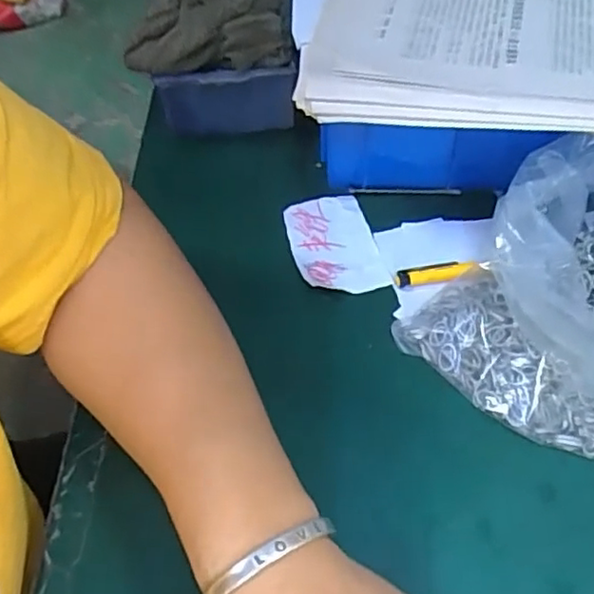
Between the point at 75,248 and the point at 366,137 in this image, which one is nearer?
the point at 75,248

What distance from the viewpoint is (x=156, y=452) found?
25.7 centimetres

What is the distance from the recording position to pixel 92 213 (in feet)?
0.87

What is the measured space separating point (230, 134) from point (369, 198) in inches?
4.63

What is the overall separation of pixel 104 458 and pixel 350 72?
24.0cm

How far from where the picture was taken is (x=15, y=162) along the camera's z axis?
9.61 inches

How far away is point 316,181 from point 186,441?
23.5cm

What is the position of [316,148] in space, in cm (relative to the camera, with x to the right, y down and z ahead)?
(1.5, -10.3, 44.3)

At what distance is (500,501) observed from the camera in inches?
12.04

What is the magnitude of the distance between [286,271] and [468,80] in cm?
14.6

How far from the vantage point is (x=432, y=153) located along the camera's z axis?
16.14 inches

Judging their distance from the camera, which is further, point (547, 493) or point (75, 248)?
point (547, 493)

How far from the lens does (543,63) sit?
0.32m

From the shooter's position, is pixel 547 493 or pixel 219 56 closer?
pixel 547 493

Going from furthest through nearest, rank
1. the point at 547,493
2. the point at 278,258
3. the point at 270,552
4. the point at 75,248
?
1. the point at 278,258
2. the point at 547,493
3. the point at 75,248
4. the point at 270,552

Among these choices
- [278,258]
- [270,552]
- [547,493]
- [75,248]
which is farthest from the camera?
[278,258]

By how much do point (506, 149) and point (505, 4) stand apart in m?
0.08

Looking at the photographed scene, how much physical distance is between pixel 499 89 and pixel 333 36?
100 mm

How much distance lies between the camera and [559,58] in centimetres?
32.1

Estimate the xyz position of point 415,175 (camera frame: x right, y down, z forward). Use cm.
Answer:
(8.0, -8.1, 41.9)

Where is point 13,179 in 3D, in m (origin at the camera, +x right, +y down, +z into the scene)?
(-0.107, -0.044, 0.241)

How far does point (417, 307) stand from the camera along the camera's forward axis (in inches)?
14.42

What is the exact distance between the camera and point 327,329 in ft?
1.17
